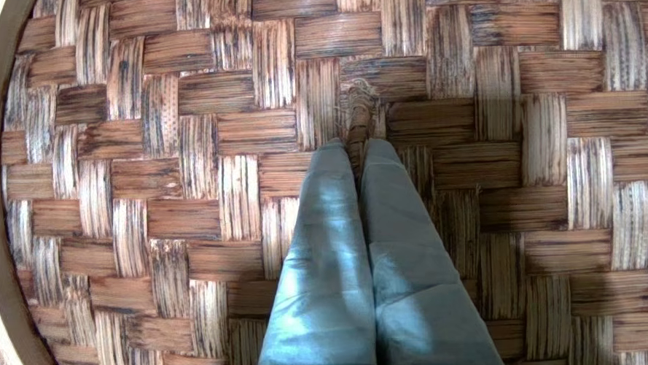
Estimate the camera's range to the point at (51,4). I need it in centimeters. 16.2cm
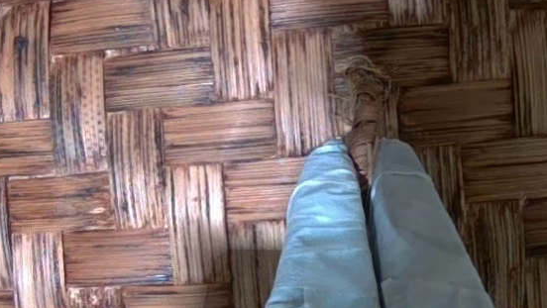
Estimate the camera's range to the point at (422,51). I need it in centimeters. 14.2cm
